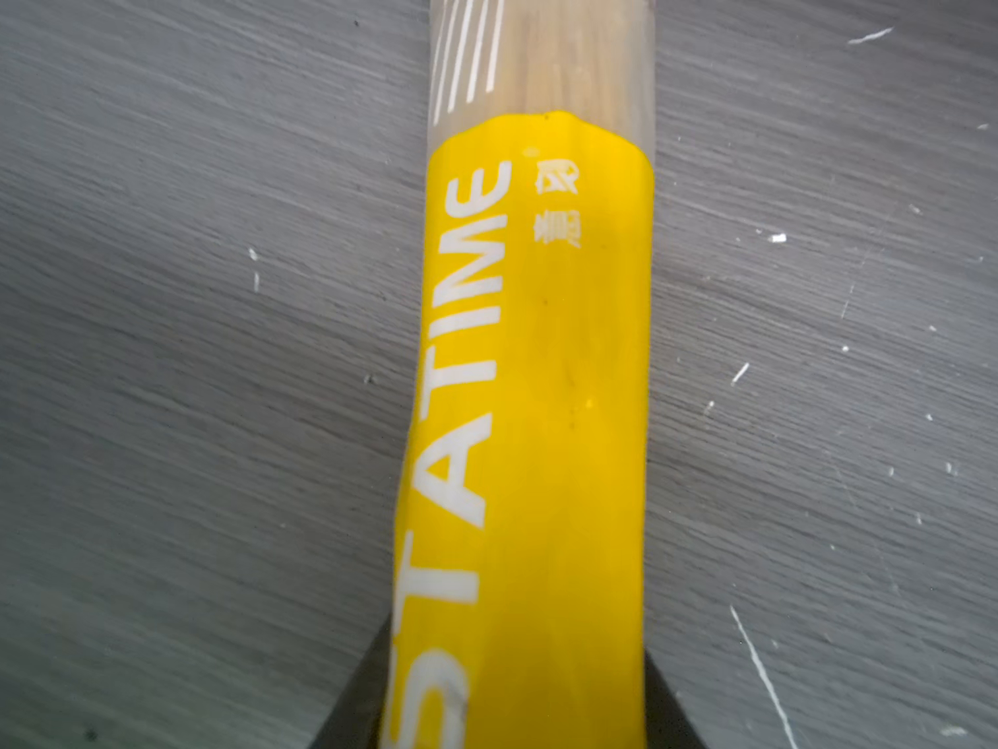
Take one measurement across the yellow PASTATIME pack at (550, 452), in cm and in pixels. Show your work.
Actual span ≈ 4.6 cm
Opposite edges: (407, 451), (645, 453)
Span in the image = √((645 − 407)² + (453 − 451)²) = 238 px
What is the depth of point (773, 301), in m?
0.166
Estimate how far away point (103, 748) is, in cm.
12.4
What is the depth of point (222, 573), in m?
0.136
